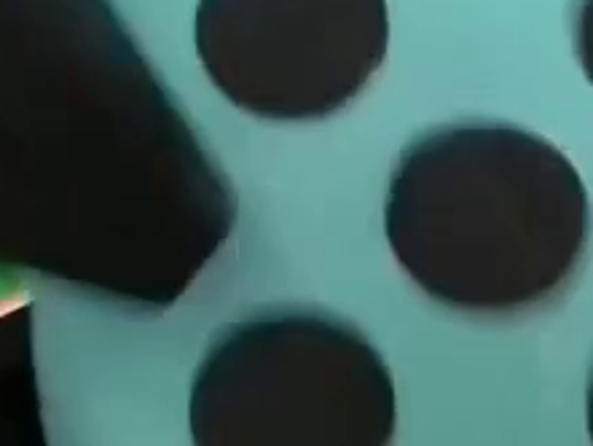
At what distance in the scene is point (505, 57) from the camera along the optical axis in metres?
0.070

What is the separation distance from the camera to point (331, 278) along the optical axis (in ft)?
0.234

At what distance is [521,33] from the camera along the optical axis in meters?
0.070

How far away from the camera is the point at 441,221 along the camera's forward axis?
0.070 m

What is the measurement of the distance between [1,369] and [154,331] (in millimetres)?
18

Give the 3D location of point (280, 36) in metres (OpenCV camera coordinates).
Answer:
(-0.001, -0.015, 0.070)

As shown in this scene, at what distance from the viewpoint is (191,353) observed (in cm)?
7.3

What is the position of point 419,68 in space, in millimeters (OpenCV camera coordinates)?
(10, -13, 70)

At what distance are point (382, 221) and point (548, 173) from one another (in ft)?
0.046

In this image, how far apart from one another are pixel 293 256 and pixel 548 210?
0.83 inches

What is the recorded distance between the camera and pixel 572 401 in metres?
0.070

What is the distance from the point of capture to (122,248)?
0.206 feet

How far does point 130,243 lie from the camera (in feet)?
0.206

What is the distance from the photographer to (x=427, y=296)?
71mm

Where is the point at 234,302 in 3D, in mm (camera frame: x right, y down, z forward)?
(-5, 6, 72)

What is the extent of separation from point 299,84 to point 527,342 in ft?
0.091
